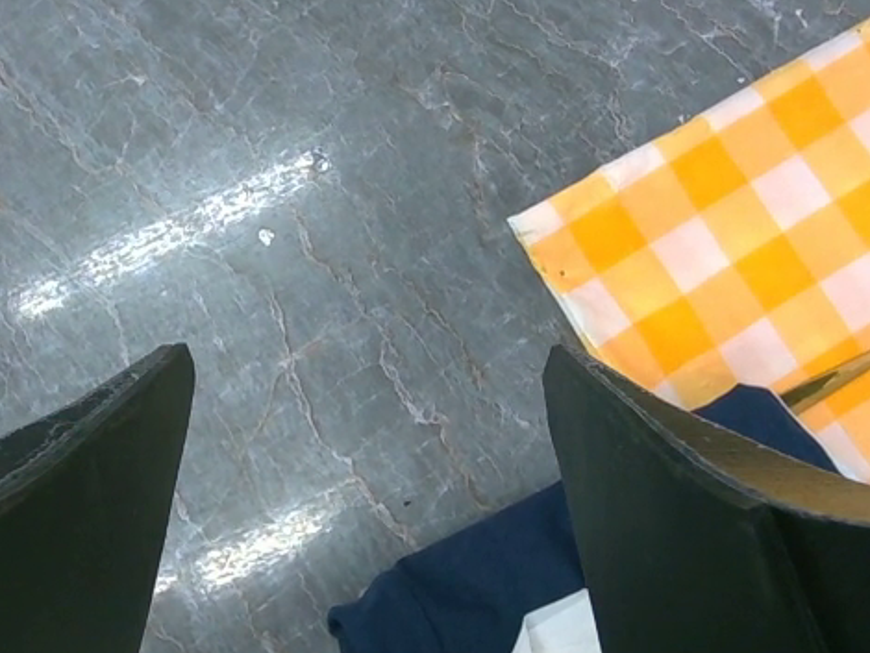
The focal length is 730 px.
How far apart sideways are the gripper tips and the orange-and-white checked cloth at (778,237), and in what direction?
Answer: 17.3cm right
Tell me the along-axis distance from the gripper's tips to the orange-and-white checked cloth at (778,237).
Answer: about 12.6cm
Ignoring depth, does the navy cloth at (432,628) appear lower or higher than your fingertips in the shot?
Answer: lower
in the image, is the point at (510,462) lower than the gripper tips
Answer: yes
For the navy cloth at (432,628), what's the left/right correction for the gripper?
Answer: 2.3cm right
